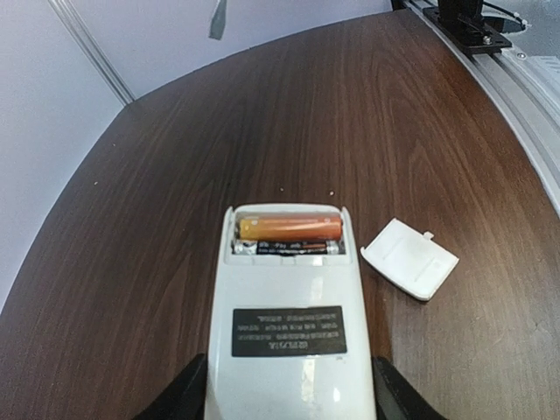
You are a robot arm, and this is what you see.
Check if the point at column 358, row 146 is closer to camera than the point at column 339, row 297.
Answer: no
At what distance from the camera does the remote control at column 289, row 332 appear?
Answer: 8.8 cm
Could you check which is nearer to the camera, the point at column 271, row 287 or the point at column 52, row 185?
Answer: the point at column 271, row 287
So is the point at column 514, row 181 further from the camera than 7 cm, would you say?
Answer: yes
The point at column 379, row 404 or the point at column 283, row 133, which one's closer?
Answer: the point at column 379, row 404
